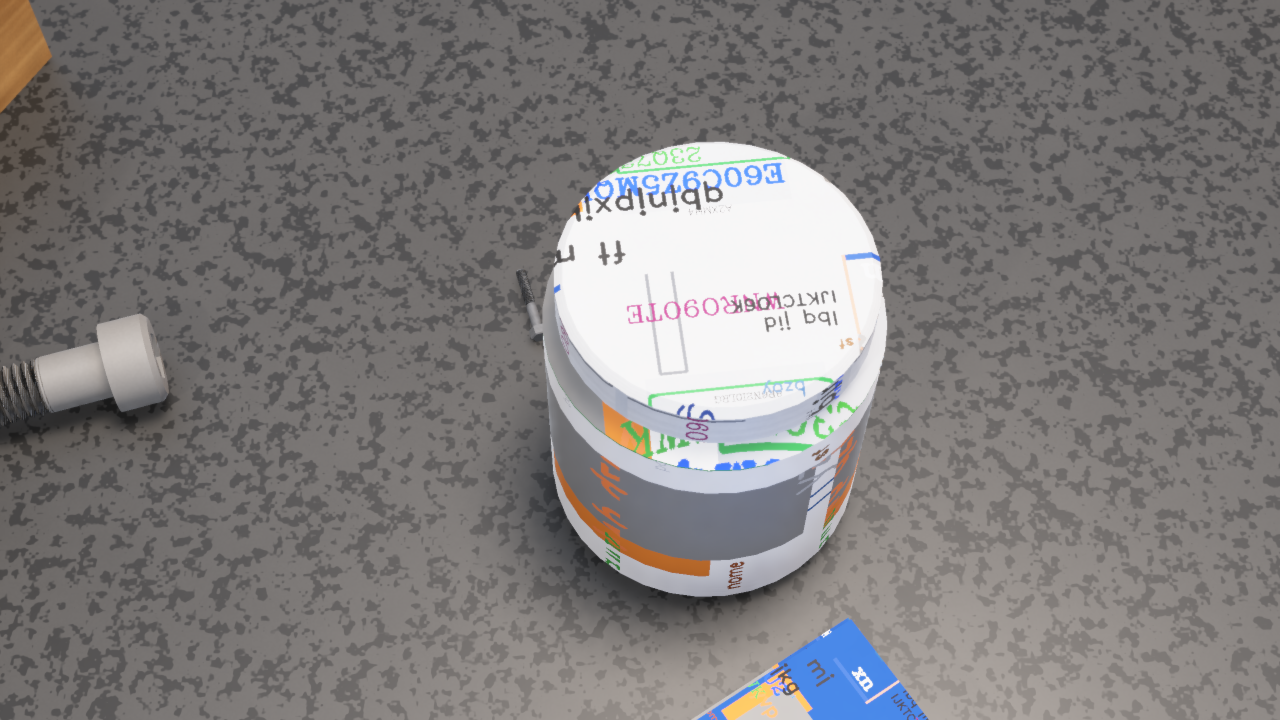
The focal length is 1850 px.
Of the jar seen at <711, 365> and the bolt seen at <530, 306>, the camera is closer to the jar.
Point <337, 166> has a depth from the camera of 55.3 cm.
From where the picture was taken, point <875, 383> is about 43.2 cm away.
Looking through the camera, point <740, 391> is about 40.3 cm away.
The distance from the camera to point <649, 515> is 44.3 cm.
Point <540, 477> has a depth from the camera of 50.2 cm.
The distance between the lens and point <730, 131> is 56.1 cm.
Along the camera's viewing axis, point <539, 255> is 53.8 cm out.
